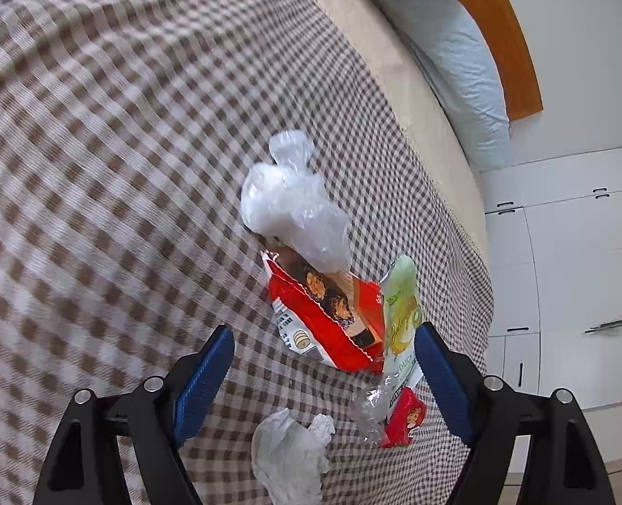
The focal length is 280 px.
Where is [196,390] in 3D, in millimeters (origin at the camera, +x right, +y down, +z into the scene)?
(-36, 42, 73)

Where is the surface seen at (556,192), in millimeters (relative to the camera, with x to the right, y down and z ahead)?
(1606, -409, 1256)

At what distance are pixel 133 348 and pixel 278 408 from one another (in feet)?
0.321

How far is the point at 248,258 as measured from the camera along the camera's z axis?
0.144m

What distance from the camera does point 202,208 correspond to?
12.1 cm

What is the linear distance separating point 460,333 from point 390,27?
0.817 metres

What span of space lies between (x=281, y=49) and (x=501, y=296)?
61.41 inches

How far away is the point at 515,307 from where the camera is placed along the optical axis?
115.8 centimetres

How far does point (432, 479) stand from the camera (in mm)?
349

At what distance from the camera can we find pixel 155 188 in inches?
3.95

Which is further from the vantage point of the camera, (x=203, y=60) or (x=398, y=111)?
(x=398, y=111)

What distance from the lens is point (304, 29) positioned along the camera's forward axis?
23.4 centimetres

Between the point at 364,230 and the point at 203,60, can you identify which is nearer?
the point at 203,60

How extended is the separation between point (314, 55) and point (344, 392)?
1.051 ft

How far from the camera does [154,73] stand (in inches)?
3.96

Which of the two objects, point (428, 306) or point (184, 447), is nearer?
point (184, 447)

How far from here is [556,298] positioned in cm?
100.6
